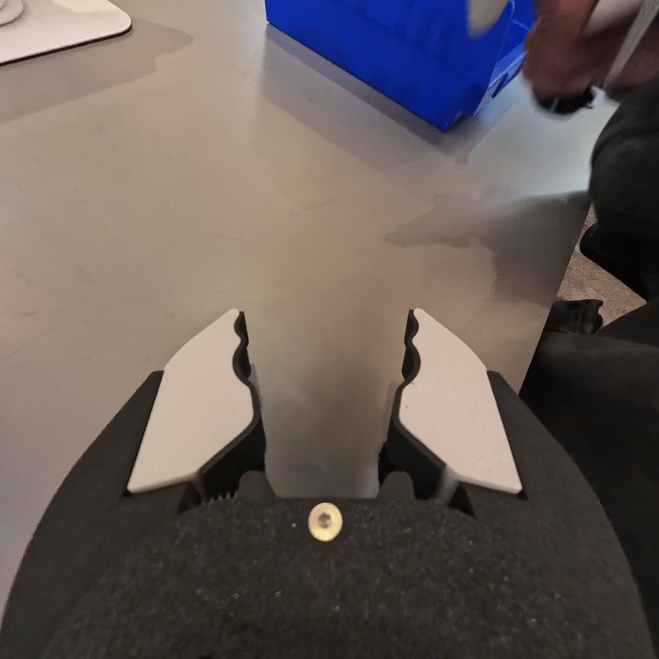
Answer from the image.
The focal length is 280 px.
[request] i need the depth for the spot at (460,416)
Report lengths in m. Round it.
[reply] 0.07m.
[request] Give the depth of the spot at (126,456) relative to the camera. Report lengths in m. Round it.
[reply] 0.06m.
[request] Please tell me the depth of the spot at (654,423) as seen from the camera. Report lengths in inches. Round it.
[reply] 6in.
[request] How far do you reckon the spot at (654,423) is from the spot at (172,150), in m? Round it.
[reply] 0.37m.
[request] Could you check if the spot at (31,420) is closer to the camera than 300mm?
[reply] Yep.
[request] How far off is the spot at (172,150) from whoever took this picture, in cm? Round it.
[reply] 23cm.
